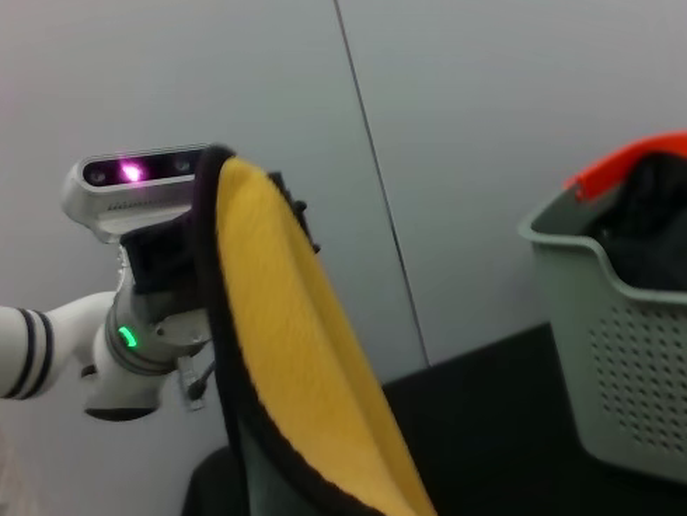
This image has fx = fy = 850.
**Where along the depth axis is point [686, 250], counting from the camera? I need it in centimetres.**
56.0

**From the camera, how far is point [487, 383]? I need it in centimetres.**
80.2

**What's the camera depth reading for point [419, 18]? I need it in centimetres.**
82.1

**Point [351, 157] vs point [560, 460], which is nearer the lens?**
point [560, 460]

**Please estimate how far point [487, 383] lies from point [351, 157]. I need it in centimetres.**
25.7

